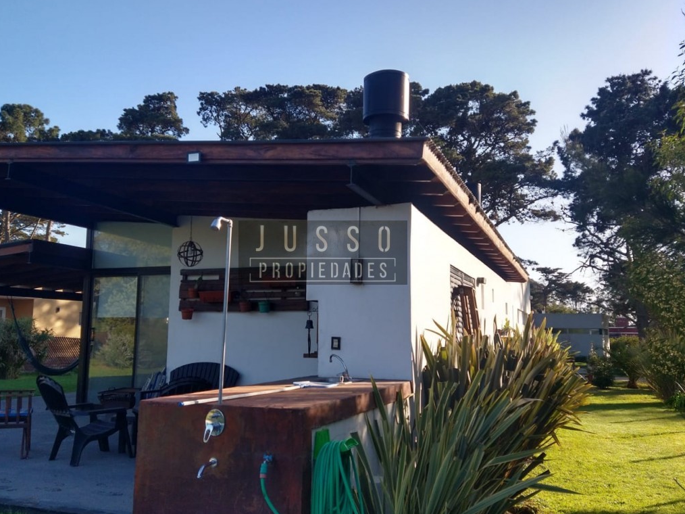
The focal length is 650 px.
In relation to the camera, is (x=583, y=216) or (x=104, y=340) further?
(x=583, y=216)

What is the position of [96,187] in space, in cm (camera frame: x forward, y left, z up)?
(681, 261, 74)

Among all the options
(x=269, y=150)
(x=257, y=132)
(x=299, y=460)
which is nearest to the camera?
(x=299, y=460)

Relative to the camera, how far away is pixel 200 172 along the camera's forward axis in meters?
5.93

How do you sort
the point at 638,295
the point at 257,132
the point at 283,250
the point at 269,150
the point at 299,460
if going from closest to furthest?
the point at 299,460 → the point at 269,150 → the point at 283,250 → the point at 638,295 → the point at 257,132

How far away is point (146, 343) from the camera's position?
9273 millimetres

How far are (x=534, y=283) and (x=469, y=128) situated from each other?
47.9ft

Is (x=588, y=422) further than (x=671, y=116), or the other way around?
(x=671, y=116)

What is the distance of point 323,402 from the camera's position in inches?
159

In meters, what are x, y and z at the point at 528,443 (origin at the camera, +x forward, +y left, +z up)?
(6.35, -1.80, -1.80)

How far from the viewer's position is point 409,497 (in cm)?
354

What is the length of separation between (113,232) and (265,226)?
2753 mm

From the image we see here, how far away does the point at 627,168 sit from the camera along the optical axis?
252 inches

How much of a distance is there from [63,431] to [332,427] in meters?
4.12

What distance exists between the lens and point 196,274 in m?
8.58

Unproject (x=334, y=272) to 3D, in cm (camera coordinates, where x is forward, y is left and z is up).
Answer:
(633, 8, -15)

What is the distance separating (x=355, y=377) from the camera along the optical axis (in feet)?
19.8

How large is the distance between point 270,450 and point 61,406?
159 inches

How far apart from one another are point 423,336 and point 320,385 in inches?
52.6

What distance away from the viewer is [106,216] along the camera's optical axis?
367 inches

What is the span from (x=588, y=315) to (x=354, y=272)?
25.2 m

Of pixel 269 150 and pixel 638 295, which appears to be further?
pixel 638 295

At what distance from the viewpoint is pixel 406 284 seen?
5928 mm
